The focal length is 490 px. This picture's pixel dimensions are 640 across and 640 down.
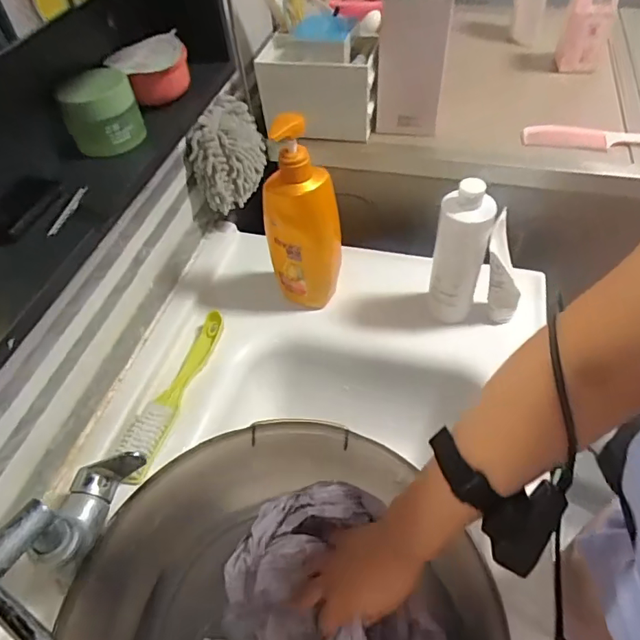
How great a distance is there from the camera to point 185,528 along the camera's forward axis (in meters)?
0.506

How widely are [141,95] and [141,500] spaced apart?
374mm

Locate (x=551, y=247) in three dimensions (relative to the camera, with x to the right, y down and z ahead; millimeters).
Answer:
(326, -102, 697)

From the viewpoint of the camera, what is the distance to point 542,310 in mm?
682

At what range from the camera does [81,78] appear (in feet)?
1.344

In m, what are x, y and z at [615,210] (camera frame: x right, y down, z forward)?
(0.394, -0.146, 0.658)

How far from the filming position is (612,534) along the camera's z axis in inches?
16.11

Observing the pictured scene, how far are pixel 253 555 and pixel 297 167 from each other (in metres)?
0.416

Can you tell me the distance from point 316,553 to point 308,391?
0.206 metres

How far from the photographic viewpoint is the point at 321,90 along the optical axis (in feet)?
2.263

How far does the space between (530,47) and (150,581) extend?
3.206 ft

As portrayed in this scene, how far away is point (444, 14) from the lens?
0.581 m

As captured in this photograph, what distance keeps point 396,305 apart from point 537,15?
0.577 meters

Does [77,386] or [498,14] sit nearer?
[77,386]

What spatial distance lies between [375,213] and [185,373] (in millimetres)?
367

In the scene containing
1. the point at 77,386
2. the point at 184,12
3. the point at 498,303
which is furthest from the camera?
the point at 498,303

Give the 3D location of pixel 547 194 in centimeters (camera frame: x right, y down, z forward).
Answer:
(31.1, -17.1, 67.4)

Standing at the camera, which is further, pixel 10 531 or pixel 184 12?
pixel 184 12

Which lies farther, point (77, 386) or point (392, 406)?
point (392, 406)

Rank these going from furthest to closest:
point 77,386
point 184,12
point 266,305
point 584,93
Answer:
point 584,93
point 266,305
point 77,386
point 184,12

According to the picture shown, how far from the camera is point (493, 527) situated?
37.4 cm

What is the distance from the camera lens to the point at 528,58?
848mm

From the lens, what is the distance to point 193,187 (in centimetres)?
69.4
